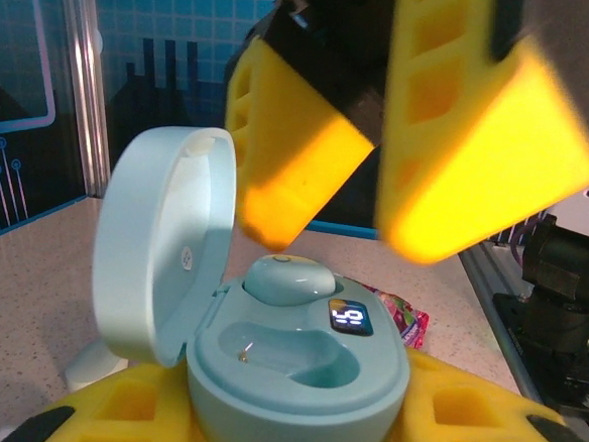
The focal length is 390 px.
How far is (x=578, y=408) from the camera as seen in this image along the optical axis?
347 mm

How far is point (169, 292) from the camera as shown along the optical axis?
72 mm

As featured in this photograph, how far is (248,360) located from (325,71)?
0.341ft

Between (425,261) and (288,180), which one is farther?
(288,180)

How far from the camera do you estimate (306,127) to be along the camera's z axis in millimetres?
130

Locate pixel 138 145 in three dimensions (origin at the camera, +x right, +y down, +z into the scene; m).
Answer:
(-0.023, -0.011, 0.058)

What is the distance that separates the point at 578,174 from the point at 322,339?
2.08 inches

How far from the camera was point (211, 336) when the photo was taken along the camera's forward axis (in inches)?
2.66

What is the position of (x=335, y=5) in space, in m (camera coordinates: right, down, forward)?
(0.013, -0.068, 0.124)

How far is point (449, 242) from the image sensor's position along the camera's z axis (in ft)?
0.237

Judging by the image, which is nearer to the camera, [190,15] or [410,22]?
[410,22]

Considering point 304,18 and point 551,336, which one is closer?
point 304,18

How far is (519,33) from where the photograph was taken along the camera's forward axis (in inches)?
2.16

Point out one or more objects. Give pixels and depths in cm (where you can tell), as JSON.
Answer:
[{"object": "open charging case", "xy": [298, 383]}, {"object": "lid", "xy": [157, 258]}, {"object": "small lit display", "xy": [348, 316], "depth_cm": 8.0}]

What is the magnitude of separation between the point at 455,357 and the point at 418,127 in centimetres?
40.4

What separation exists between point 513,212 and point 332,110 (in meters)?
0.082

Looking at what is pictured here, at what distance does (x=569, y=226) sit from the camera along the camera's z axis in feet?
1.197

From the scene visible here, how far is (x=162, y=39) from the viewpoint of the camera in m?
0.716
